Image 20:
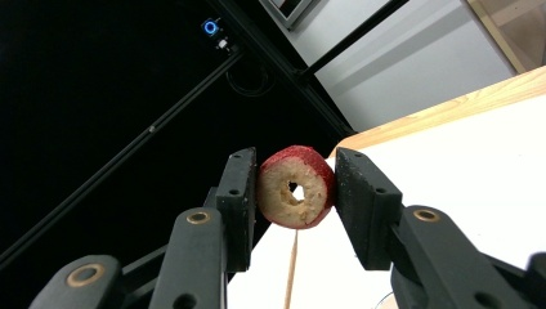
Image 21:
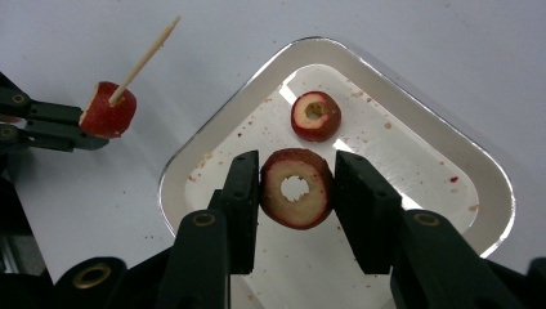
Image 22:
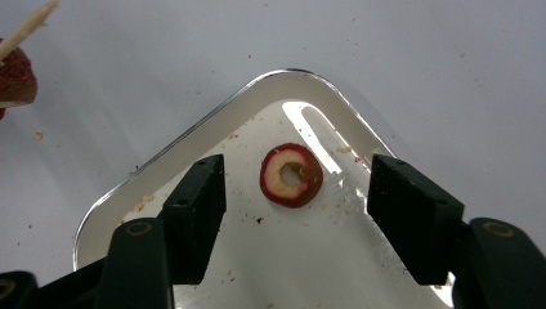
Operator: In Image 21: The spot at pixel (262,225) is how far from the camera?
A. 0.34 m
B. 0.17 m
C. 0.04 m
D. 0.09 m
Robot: B. 0.17 m
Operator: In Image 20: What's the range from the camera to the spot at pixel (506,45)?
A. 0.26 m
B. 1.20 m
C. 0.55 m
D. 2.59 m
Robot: B. 1.20 m
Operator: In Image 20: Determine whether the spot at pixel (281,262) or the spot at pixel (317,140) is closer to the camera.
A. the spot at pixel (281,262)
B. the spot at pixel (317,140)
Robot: A. the spot at pixel (281,262)
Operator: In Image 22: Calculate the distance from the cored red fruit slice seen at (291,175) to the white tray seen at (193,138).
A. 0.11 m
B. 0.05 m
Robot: B. 0.05 m
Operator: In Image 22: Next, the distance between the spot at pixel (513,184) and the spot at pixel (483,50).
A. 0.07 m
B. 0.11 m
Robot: A. 0.07 m
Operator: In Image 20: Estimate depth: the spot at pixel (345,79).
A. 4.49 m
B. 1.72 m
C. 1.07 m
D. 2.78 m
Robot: B. 1.72 m
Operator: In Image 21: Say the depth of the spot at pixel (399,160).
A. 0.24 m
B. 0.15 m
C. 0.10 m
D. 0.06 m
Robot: B. 0.15 m
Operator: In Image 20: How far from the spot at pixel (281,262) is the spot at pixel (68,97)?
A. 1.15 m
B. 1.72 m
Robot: A. 1.15 m
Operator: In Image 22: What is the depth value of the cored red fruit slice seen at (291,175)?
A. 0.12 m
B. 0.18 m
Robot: A. 0.12 m
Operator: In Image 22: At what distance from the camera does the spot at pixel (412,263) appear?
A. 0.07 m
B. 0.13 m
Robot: A. 0.07 m
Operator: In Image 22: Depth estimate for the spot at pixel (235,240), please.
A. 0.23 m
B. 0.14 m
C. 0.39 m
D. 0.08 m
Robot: B. 0.14 m
